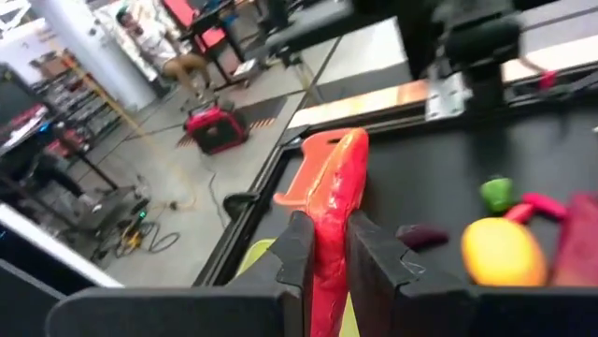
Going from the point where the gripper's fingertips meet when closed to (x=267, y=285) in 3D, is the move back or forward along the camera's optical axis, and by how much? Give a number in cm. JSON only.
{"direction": "back", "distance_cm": 5.1}

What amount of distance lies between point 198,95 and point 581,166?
15.319 feet

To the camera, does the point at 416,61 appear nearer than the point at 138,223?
Yes

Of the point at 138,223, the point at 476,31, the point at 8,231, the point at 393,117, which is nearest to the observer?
the point at 476,31

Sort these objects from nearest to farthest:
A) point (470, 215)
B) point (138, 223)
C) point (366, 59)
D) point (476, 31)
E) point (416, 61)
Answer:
point (470, 215), point (476, 31), point (416, 61), point (138, 223), point (366, 59)

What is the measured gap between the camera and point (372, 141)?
0.53 meters

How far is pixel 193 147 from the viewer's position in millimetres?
3444

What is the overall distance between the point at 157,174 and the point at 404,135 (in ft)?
10.97

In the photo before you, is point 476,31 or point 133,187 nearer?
point 476,31

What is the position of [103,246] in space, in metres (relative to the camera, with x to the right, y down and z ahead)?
(-1.767, 0.670, 2.670)

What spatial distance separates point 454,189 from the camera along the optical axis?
380 mm

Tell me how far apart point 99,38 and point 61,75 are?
848 mm

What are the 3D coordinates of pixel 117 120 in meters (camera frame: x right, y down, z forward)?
(-3.286, -0.908, 5.353)

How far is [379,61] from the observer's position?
277.1cm

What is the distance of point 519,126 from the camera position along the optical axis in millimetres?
406

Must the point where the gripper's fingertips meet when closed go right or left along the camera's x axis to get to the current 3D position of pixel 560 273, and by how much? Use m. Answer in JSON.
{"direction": "right", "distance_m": 0.196}

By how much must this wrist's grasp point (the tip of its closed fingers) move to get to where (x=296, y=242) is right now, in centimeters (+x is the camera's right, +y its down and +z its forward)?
(-1.1, 0.0, -3.1)

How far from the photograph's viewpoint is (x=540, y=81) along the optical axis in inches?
16.66

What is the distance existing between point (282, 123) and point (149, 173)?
1752mm

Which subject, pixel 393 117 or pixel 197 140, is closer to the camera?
pixel 393 117

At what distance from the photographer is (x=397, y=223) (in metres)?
0.38

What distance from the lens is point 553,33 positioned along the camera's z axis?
0.54 m

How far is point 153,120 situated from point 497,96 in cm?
540.9

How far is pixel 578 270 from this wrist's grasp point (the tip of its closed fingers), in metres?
0.25

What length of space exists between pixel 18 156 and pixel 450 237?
122.77 inches

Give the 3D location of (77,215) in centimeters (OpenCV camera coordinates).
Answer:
(-238.2, 47.1, 317.6)

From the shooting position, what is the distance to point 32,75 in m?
4.71
